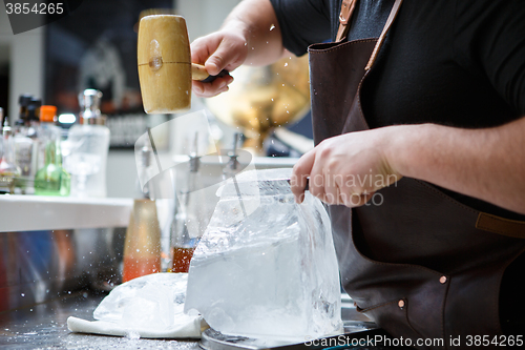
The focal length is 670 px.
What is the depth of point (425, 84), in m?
0.914
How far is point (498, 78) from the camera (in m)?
0.835
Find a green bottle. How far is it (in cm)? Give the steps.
Position in the image: (51, 167)
Endpoints: (46, 106), (53, 194)
Apparent span = √((53 - 46)² + (194 - 106)²) = 88 px
Actual span ≈ 21.2 cm
Distance from the camera = focal length · actual span / apparent span = 670 · 21.2 / 88 = 161.4 cm
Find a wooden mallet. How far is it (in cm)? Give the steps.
Position in the image: (167, 64)
Endpoints: (161, 15), (172, 112)
Apparent span = √((172 - 161)² + (112 - 15)²) = 98 px
Actual span ≈ 15.1 cm
Distance from the camera = focal length · actual span / apparent span = 670 · 15.1 / 98 = 103.2 cm
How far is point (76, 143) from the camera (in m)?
1.737
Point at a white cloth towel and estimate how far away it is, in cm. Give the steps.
Position in the image: (144, 310)
Endpoints: (67, 318), (200, 314)
Apparent span = √((200 - 67)² + (318 - 314)²) = 133 px
Actual span ≈ 20.6 cm
Distance from the camera = focal length · actual span / apparent span = 670 · 20.6 / 133 = 103.8 cm
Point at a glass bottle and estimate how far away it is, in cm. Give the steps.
Position in the image: (88, 148)
Endpoints: (86, 196), (90, 89)
Apparent span = √((90 - 86)² + (196 - 89)²) = 107 px
Actual span ≈ 27.6 cm
Distance from the camera = focal length · actual span / apparent span = 670 · 27.6 / 107 = 172.8 cm
